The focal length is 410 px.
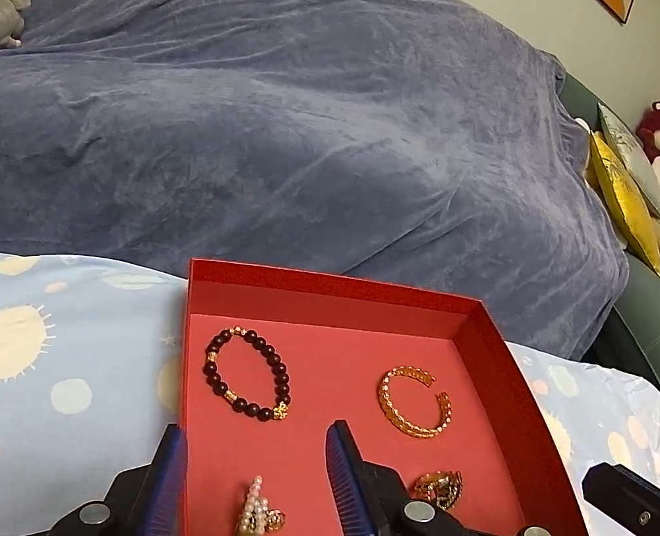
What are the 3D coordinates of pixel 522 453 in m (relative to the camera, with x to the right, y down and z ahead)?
(0.149, 0.128, 0.256)

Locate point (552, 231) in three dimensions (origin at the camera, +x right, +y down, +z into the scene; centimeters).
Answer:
(55.2, -11.0, 90.7)

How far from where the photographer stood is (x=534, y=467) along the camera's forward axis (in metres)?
0.242

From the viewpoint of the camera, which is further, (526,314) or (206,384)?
(526,314)

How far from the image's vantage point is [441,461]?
25.3cm

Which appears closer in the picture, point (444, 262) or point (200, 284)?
point (200, 284)

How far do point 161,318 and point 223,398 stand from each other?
75mm

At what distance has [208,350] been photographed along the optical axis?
25.1 centimetres

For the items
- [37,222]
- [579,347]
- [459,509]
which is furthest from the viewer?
[579,347]

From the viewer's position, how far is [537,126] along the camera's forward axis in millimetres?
1211

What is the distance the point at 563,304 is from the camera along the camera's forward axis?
0.954 meters

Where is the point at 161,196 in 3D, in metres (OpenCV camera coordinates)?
(-0.285, -0.131, 0.658)

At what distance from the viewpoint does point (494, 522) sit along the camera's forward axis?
225 mm

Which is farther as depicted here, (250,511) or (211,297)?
(211,297)

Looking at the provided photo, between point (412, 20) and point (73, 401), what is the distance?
128.4cm

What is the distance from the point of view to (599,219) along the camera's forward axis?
1100 mm

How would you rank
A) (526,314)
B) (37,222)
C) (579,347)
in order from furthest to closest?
(579,347)
(526,314)
(37,222)

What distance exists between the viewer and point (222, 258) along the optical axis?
2.368 feet

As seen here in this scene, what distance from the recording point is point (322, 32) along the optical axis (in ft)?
3.161

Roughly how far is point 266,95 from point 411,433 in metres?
0.724

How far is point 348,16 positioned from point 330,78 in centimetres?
22.8

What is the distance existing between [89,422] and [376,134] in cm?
76.2

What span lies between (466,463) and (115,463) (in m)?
0.232
